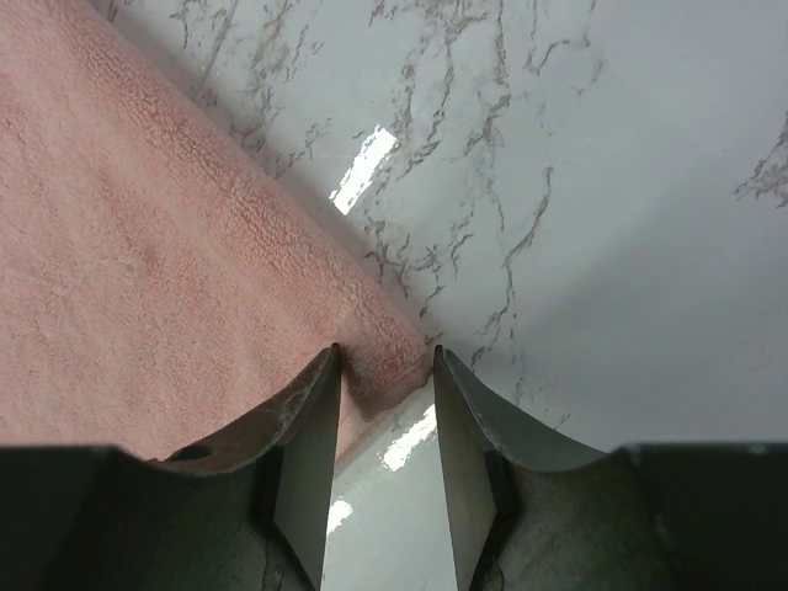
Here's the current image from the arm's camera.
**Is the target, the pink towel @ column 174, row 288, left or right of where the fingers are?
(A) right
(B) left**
B

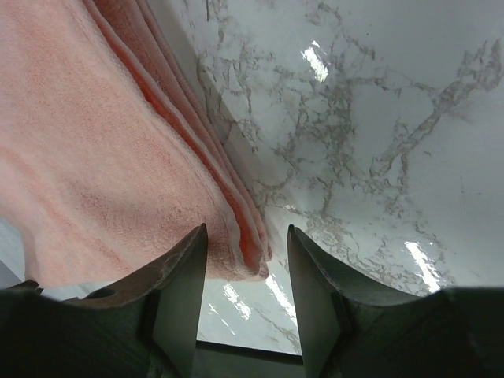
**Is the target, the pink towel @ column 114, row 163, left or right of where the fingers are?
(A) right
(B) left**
B

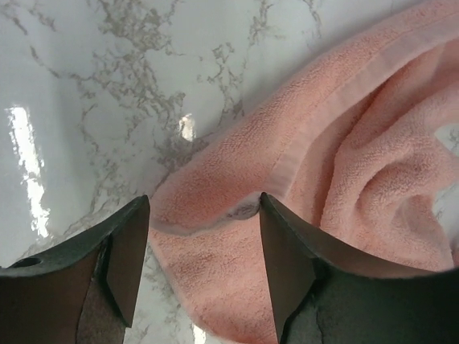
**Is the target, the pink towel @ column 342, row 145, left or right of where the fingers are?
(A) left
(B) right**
B

